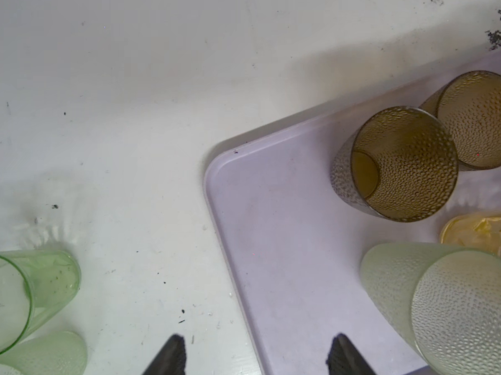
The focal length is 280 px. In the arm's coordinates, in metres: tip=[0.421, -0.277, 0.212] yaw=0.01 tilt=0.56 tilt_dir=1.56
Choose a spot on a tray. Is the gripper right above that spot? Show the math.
Tray: pixel (295, 239)
Spot straight below the gripper: (250, 258)
Error right in the picture ≈ 0.047 m
Error up in the picture ≈ 0.019 m
Picture right, in the arm's axes = (cos(yaw), sin(yaw)) = (cos(0.01), sin(0.01)) = (1.000, 0.010)
Picture up, in the arm's axes = (-sin(yaw), cos(yaw)) = (-0.010, 1.000)
Move = error right × picture right + error up × picture up = 0.047 × (1.000, 0.010) + 0.019 × (-0.010, 1.000) = (0.047, 0.019) m
Target = tip + move = (0.421, -0.277) + (0.047, 0.019) = (0.468, -0.258) m
Distance to move = √(0.047² + 0.019²) = 0.051 m
Lined up (within 0.02 m)? 0.051 ≥ 0.02, so no
